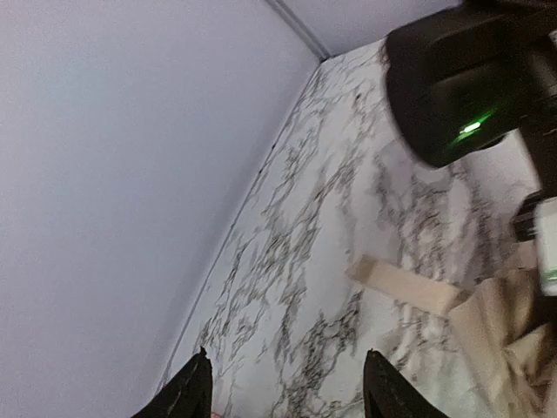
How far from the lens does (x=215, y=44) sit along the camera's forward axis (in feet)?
1.985

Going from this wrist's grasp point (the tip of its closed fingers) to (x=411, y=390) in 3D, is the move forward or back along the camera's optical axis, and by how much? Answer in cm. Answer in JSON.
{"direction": "back", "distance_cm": 2.8}

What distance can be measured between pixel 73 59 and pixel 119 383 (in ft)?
2.089

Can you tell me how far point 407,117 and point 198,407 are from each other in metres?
0.141

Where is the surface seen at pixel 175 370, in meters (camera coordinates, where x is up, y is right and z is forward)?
(-0.286, -0.201, 0.466)

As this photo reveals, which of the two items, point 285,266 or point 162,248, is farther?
point 162,248

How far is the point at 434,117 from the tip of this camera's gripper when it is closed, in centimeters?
12.1

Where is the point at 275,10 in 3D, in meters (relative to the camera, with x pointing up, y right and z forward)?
(0.553, -0.024, 0.667)

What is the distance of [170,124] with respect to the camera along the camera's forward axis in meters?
0.545

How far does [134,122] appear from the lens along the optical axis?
49.8 centimetres

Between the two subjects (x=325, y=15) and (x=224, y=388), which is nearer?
(x=224, y=388)

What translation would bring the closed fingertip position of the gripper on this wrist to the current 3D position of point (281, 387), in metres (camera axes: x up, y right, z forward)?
(-0.151, -0.004, 0.214)

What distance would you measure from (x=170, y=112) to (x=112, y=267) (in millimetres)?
324

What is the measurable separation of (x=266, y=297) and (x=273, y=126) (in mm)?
454

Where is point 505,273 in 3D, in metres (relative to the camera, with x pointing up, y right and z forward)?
(-0.051, 0.192, 0.203)

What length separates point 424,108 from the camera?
0.116 meters

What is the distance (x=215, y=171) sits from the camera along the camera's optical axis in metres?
0.612

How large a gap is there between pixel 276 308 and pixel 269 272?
6.6cm

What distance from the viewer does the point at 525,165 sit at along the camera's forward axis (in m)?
0.234

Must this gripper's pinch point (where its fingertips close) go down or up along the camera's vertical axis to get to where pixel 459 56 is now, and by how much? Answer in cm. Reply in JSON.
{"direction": "up", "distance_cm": 13.0}

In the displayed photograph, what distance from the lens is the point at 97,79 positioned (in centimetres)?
44.3

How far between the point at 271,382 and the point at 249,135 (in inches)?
20.76

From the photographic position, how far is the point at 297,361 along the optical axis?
31.5cm

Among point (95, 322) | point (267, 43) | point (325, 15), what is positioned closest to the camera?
point (95, 322)

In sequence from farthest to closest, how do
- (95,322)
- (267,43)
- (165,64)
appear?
(267,43)
(165,64)
(95,322)

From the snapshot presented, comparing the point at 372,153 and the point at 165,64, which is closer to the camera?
the point at 372,153

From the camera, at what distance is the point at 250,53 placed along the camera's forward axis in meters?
0.668
